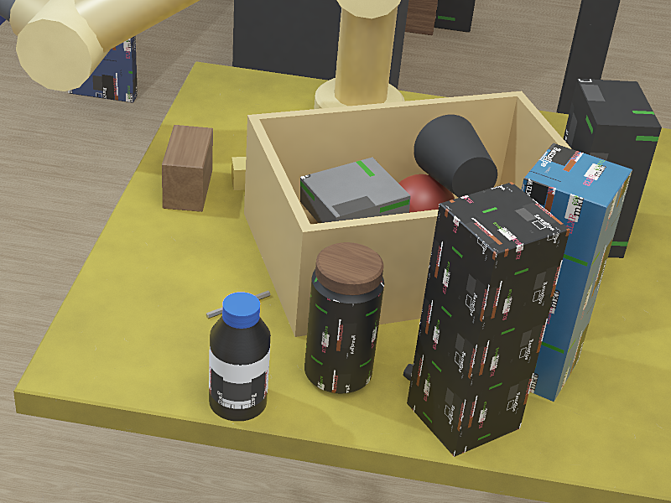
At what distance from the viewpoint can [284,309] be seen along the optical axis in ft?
3.471

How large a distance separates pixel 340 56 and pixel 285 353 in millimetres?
422

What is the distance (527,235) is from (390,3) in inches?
18.67

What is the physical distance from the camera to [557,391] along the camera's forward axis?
0.984 meters

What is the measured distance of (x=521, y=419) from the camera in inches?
37.47

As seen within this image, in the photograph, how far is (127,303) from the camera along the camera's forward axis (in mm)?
1051

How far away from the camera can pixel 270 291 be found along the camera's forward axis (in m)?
1.082

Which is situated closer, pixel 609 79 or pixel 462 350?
pixel 462 350

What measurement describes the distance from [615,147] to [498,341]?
12.40 inches

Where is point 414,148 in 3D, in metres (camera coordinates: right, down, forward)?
(0.079, -0.103, 1.122)

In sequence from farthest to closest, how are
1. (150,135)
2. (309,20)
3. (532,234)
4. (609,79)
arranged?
(609,79) → (150,135) → (309,20) → (532,234)

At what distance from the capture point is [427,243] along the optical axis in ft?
3.318

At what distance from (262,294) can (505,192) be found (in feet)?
0.983

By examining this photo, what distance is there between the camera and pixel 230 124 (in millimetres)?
1325

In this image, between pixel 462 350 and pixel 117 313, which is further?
pixel 117 313

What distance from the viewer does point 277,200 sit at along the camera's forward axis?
103.5cm

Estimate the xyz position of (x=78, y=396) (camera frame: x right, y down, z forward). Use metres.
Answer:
(-0.218, 0.123, 0.950)
